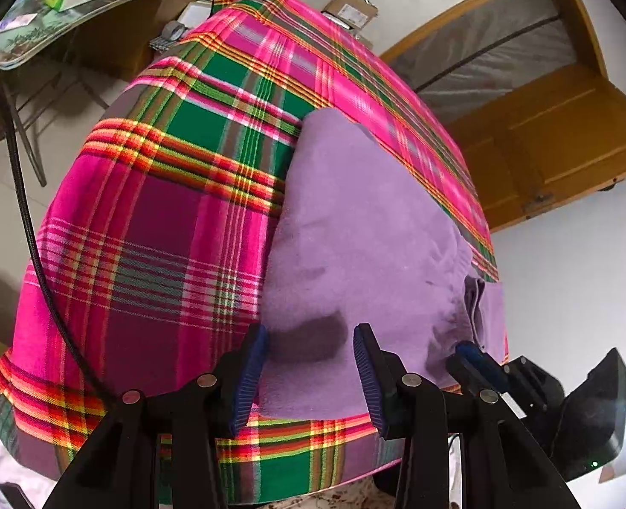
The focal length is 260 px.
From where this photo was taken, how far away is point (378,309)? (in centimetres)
17.0 cm
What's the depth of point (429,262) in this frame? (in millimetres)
216 mm
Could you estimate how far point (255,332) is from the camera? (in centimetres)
10.9 cm
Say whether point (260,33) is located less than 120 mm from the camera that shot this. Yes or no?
no
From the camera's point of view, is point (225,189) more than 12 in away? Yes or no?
no
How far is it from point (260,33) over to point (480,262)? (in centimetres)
51.4 cm
